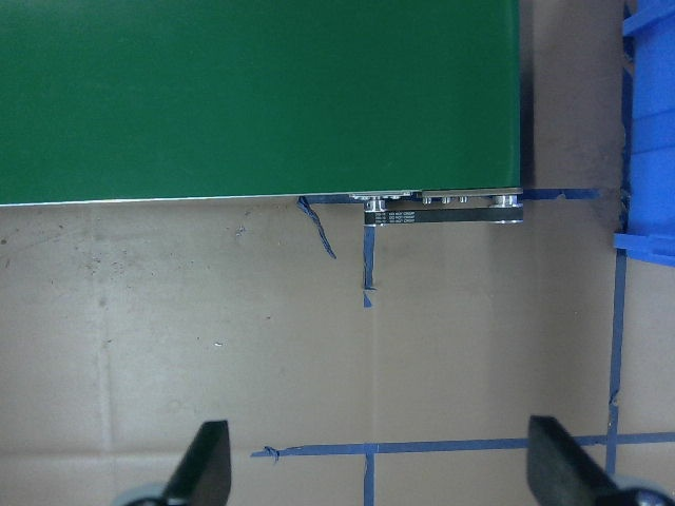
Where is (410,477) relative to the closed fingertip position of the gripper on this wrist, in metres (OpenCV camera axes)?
(0.058, 0.161, 0.318)

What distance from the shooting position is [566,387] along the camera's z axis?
0.47 meters

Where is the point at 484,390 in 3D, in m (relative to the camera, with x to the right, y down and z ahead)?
(0.139, 0.132, 0.471)

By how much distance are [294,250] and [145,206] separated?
141mm

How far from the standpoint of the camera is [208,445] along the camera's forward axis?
0.420 feet

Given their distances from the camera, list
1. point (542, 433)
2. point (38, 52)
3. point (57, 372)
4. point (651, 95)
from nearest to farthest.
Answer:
1. point (542, 433)
2. point (38, 52)
3. point (651, 95)
4. point (57, 372)

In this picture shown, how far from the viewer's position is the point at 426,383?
469 millimetres

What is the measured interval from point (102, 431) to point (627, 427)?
507 mm

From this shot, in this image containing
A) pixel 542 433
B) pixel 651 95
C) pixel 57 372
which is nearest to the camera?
pixel 542 433

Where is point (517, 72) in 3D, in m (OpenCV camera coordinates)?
(0.136, -0.139, 0.375)

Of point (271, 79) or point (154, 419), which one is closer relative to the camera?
point (271, 79)

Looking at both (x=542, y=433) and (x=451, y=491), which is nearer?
(x=542, y=433)

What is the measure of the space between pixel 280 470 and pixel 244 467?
3.5cm

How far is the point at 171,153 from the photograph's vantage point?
0.37m

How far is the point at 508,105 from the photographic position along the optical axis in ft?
1.23

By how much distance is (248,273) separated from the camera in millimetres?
452

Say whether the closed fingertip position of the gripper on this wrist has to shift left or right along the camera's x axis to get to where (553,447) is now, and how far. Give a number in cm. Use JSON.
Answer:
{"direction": "right", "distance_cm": 4.4}

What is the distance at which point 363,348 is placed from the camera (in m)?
0.46

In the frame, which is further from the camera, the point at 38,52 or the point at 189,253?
the point at 189,253

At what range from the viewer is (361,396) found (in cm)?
46.8

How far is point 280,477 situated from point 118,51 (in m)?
0.40

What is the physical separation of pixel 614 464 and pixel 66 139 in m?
0.57

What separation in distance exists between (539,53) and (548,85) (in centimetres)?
3.0

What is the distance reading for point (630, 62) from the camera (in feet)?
1.46

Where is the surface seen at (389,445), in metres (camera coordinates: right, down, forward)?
(0.048, 0.186, 0.473)

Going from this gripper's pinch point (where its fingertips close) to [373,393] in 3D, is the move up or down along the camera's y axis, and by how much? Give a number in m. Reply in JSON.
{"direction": "down", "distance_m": 0.077}

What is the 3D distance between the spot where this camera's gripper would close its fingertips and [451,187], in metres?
0.26
